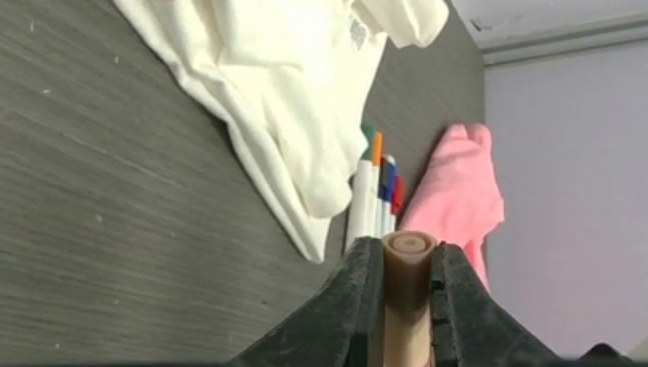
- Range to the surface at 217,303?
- Approximately 35.7 centimetres
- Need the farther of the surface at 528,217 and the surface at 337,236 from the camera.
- The surface at 528,217
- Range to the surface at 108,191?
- Approximately 30.2 centimetres
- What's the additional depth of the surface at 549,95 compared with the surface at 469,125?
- Approximately 12.7 centimetres
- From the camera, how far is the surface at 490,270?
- Approximately 83.1 centimetres
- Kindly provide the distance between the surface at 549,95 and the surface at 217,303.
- Approximately 64.4 centimetres
